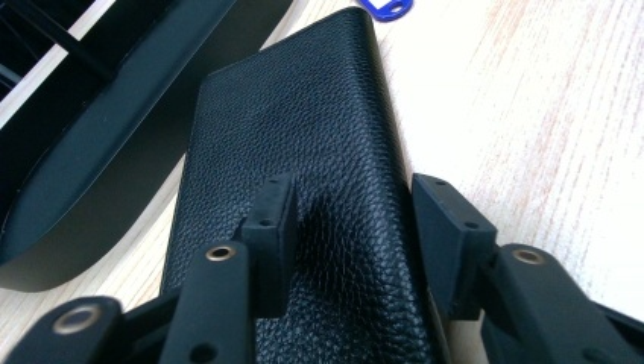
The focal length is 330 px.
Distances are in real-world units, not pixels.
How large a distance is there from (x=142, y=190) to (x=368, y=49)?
13.3 cm

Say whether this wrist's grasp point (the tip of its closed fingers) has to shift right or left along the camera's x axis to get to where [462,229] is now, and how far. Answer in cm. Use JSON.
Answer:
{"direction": "right", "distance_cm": 1.8}

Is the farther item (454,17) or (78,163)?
(78,163)

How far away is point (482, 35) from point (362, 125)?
0.257 ft

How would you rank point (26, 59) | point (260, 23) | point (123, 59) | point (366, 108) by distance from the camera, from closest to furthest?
1. point (366, 108)
2. point (260, 23)
3. point (123, 59)
4. point (26, 59)

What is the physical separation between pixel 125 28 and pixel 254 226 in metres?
0.286

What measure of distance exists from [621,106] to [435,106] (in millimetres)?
57

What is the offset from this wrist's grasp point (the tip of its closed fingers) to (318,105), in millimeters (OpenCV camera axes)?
(-12, -35, 11)

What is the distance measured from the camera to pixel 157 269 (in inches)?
5.99

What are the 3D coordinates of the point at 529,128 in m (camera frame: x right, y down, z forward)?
(0.072, -0.018, 0.112)

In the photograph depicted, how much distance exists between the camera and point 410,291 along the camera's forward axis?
0.251ft

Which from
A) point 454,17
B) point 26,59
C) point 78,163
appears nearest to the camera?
point 454,17

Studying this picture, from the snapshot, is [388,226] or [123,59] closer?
[388,226]

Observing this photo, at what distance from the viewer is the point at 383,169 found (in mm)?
96

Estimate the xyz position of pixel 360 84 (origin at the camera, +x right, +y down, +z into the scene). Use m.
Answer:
(0.015, -0.036, 0.120)

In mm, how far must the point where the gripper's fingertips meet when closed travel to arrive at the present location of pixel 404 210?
26

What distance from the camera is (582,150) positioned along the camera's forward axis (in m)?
0.102

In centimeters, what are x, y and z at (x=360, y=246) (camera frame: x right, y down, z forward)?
(1.0, 1.7, 8.6)

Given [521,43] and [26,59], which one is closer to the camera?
[521,43]

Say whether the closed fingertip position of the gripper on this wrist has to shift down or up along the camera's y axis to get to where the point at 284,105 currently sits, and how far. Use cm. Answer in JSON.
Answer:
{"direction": "up", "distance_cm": 3.8}

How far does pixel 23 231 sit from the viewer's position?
214mm

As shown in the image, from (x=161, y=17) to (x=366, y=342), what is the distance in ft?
1.041

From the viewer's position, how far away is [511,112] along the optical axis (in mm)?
117

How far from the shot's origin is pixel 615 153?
0.098m

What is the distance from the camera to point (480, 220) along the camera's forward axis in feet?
0.225

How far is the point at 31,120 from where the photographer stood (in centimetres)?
24.1

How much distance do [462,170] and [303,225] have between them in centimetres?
6.0
